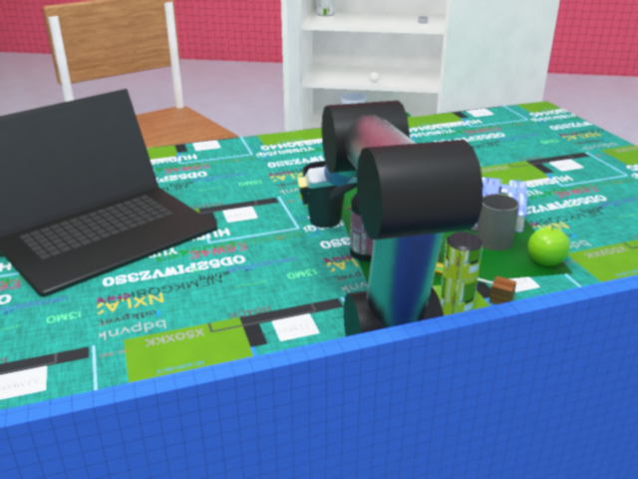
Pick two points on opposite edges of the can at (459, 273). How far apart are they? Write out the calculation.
True span: about 5.3 cm
Edge pixels: (442, 272), (478, 276)
Apparent span = sqrt((478 - 442)^2 + (276 - 272)^2) = 36 px
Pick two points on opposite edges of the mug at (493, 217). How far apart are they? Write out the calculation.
True span: about 10.5 cm
Edge pixels: (488, 248), (497, 194)
Apparent span = sqrt((497 - 488)^2 + (248 - 194)^2) = 55 px
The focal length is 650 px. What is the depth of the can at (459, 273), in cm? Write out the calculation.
Distance = focal length * true span / apparent span = 650 * 5.3 / 36 = 95.7 cm
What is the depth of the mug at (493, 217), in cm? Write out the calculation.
Distance = focal length * true span / apparent span = 650 * 10.5 / 55 = 124.1 cm
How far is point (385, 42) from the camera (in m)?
2.330
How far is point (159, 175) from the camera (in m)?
1.490
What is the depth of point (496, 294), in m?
1.044
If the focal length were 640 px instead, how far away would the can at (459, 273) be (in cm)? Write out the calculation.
Distance = focal length * true span / apparent span = 640 * 5.3 / 36 = 94.2 cm
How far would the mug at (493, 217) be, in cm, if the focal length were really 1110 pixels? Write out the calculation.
Distance = focal length * true span / apparent span = 1110 * 10.5 / 55 = 211.9 cm
